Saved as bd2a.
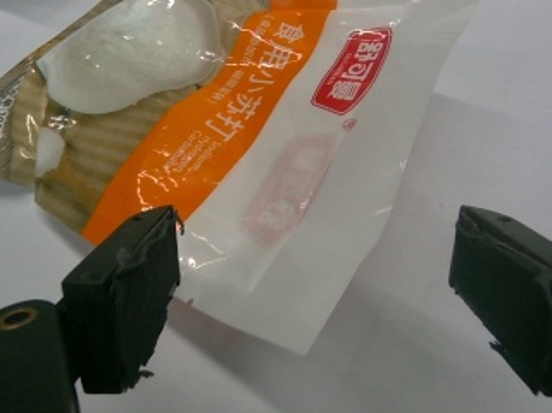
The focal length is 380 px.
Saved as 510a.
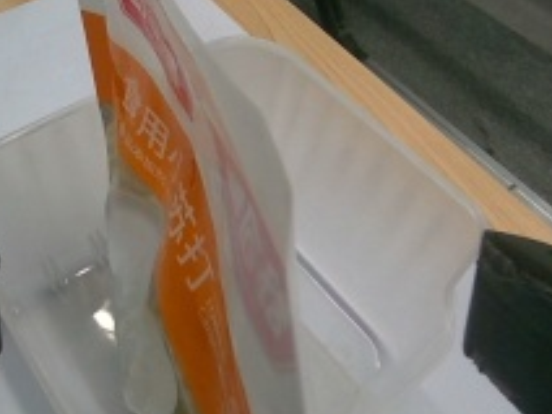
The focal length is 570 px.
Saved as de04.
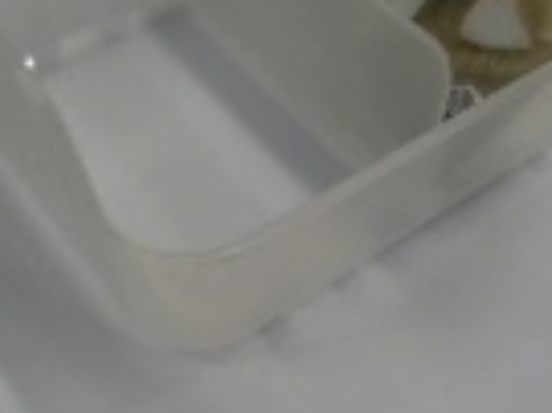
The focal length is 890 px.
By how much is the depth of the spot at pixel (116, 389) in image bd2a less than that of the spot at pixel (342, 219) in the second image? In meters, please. 0.186
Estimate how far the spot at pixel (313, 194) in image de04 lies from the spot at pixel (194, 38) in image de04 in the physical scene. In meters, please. 0.078
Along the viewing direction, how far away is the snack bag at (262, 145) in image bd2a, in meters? 0.144
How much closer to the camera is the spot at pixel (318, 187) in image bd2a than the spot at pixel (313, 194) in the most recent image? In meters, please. 0.138
